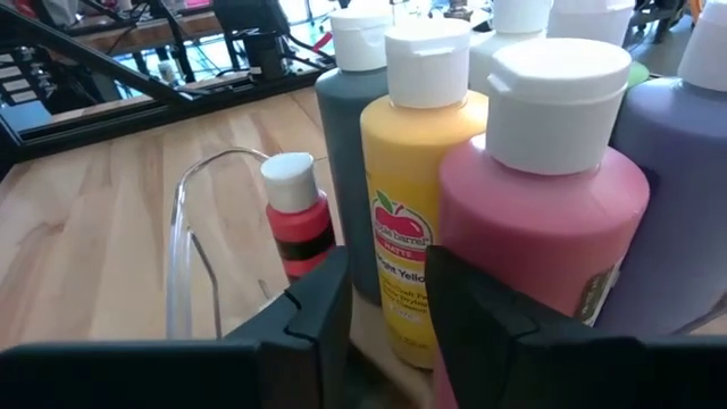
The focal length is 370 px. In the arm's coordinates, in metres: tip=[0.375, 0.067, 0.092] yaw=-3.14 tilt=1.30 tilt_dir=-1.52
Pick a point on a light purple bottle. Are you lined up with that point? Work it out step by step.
Light purple bottle: pixel (670, 131)
Where the gripper would land, going straight down: below the picture
Error right in the picture ≈ 0.084 m
Error up in the picture ≈ 0.021 m
Picture right, in the arm's axes = (cos(yaw), sin(yaw)) = (cos(-3.14), sin(-3.14)) = (-1.000, -0.002)
Picture up, in the arm's axes = (-sin(yaw), cos(yaw)) = (0.002, -1.000)
Move = error right × picture right + error up × picture up = 0.084 × (-1.000, -0.002) + 0.021 × (0.002, -1.000) = (-0.084, -0.021) m
Target = tip + move = (0.375, 0.067) + (-0.084, -0.021) = (0.291, 0.046) m
Distance to move = √((-0.084)² + (-0.021)²) = 0.087 m
Lined up (within 0.02 m)? 0.087 ≥ 0.02, so no
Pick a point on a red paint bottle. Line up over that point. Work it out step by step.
Red paint bottle: pixel (297, 210)
Where the gripper would land, going straight down: below the picture
Error right in the picture ≈ -0.048 m
Error up in the picture ≈ 0.067 m
Picture right, in the arm's axes = (cos(yaw), sin(yaw)) = (cos(-3.14), sin(-3.14)) = (-1.000, -0.002)
Picture up, in the arm's axes = (-sin(yaw), cos(yaw)) = (0.002, -1.000)
Move = error right × picture right + error up × picture up = -0.048 × (-1.000, -0.002) + 0.067 × (0.002, -1.000) = (0.048, -0.067) m
Target = tip + move = (0.375, 0.067) + (0.048, -0.067) = (0.423, 0.000) m
Distance to move = √(0.048² + (-0.067)²) = 0.082 m
Already lined up (within 0.02 m)? 0.082 ≥ 0.02, so no
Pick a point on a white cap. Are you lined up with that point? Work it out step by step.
White cap: pixel (559, 77)
Where the gripper would land, going straight down: below the picture
Error right in the picture ≈ 0.036 m
Error up in the picture ≈ -0.008 m, ignoring height (the point only appears above the landing spot because of the viewpoint)
Picture right, in the arm's axes = (cos(yaw), sin(yaw)) = (cos(-3.14), sin(-3.14)) = (-1.000, -0.002)
Picture up, in the arm's axes = (-sin(yaw), cos(yaw)) = (0.002, -1.000)
Move = error right × picture right + error up × picture up = 0.036 × (-1.000, -0.002) + (-0.008) × (0.002, -1.000) = (-0.036, 0.008) m
Target = tip + move = (0.375, 0.067) + (-0.036, 0.008) = (0.339, 0.075) m
Distance to move = √((-0.036)² + 0.008²) = 0.037 m
Lined up (within 0.02 m)? 0.037 ≥ 0.02, so no
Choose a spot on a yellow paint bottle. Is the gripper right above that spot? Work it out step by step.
Yellow paint bottle: pixel (429, 114)
Where the gripper would land, going straight down: below the picture
Error right in the picture ≈ 0.016 m
Error up in the picture ≈ 0.031 m
Picture right, in the arm's axes = (cos(yaw), sin(yaw)) = (cos(-3.14), sin(-3.14)) = (-1.000, -0.002)
Picture up, in the arm's axes = (-sin(yaw), cos(yaw)) = (0.002, -1.000)
Move = error right × picture right + error up × picture up = 0.016 × (-1.000, -0.002) + 0.031 × (0.002, -1.000) = (-0.016, -0.031) m
Target = tip + move = (0.375, 0.067) + (-0.016, -0.031) = (0.359, 0.036) m
Distance to move = √((-0.016)² + (-0.031)²) = 0.035 m
Lined up (within 0.02 m)? 0.035 ≥ 0.02, so no
